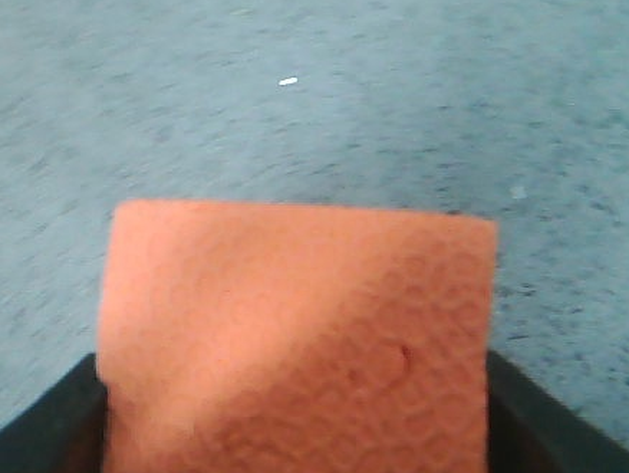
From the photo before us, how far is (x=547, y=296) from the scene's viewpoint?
22.3cm

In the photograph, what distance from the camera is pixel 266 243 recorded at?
101 mm

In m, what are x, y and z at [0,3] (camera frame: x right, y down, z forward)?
(-0.136, -0.101, 0.302)

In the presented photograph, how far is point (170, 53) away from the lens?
278 mm

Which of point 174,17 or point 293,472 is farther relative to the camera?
point 174,17

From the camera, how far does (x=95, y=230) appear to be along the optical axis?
25.9 cm

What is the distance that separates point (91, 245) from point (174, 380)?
6.79 inches

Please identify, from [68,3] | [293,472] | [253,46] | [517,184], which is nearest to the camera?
[293,472]

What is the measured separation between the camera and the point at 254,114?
10.31 inches

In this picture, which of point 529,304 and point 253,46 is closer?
point 529,304

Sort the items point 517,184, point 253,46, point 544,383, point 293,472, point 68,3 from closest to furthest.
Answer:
point 293,472 < point 544,383 < point 517,184 < point 253,46 < point 68,3

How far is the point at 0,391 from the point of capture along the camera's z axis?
0.804 ft

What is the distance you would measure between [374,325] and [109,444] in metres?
0.04

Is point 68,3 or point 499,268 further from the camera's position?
point 68,3

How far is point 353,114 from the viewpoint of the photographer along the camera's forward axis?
254mm

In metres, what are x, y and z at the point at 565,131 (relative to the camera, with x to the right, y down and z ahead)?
(0.083, -0.035, 0.238)

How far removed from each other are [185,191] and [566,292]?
134mm

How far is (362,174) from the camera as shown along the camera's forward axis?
247 mm

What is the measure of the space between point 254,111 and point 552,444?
198 mm

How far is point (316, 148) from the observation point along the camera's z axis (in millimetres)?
253

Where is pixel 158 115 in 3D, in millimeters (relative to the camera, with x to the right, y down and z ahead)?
(-60, -46, 269)

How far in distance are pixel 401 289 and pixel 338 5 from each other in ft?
0.64

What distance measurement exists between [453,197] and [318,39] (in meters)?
0.08
